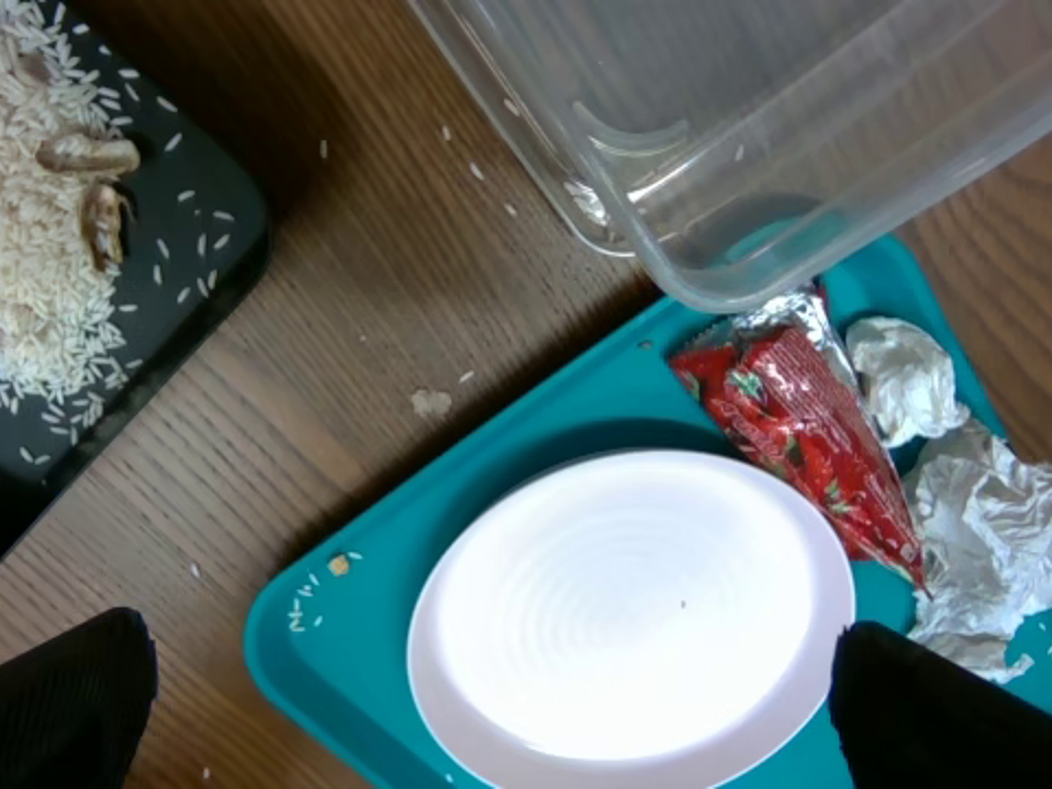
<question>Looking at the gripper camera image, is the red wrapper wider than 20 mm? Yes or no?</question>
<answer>yes</answer>
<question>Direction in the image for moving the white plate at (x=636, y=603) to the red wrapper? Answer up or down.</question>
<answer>up</answer>
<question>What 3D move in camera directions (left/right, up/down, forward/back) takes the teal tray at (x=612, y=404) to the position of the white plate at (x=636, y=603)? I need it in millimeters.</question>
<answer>15 mm to the right, 86 mm down and 30 mm forward</answer>
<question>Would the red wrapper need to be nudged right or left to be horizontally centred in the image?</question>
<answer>left</answer>
